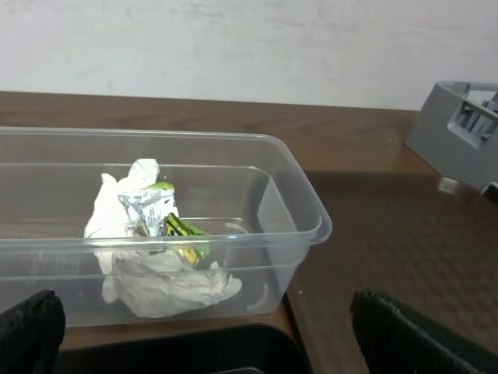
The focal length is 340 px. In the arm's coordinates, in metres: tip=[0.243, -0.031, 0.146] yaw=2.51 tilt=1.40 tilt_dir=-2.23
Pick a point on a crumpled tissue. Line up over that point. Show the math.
Crumpled tissue: pixel (148, 259)
Going straight down, the gripper lands: below the picture
Offset right in the picture ≈ -0.025 m
Offset up in the picture ≈ 0.087 m
Picture right, in the arm's axes = (cos(yaw), sin(yaw)) = (cos(2.51), sin(2.51)) = (-0.807, 0.590)
Picture up, in the arm's axes = (-sin(yaw), cos(yaw)) = (-0.590, -0.807)
Move = offset right · picture right + offset up · picture up = -0.025 · (-0.807, 0.590) + 0.087 · (-0.590, -0.807) = (-0.031, -0.085) m
Goal = tip + move = (0.243, -0.031) + (-0.031, -0.085) = (0.212, -0.116) m
Distance to move = √((-0.031)² + (-0.085)²) = 0.090 m
Lined up before moving (within 0.02 m)? 0.090 ≥ 0.02, so no
